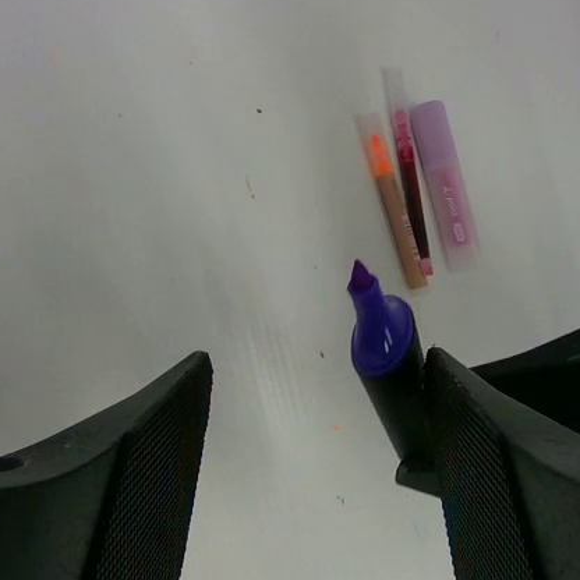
[INFO] required jaw opening for the pale pink-lilac marker: 0.023m
[INFO] sensor-to-dark navy pen distance: 0.134m
[INFO] breadth of the dark navy pen: 0.018m
